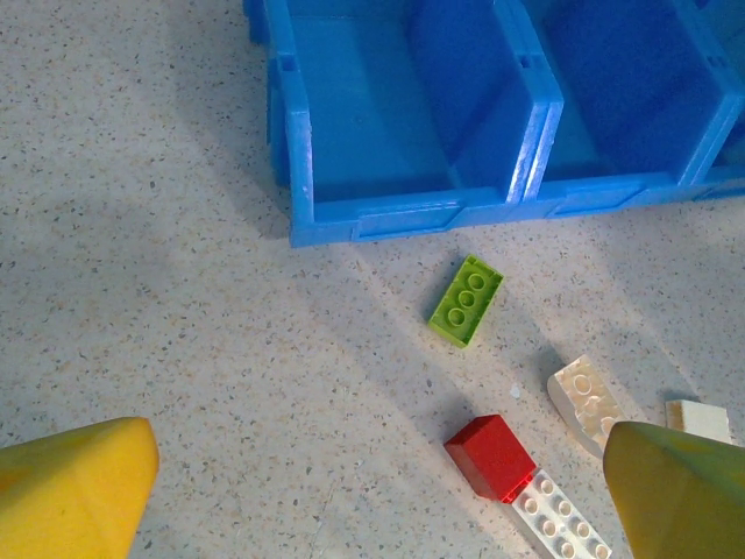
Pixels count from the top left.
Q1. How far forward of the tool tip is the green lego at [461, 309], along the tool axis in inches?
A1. About 8.2 inches

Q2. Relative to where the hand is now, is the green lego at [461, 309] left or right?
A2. Right

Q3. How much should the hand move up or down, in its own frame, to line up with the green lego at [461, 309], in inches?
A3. Down: 3.6 inches

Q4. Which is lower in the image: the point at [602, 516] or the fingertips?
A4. The point at [602, 516]

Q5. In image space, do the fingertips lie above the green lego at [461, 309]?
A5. No

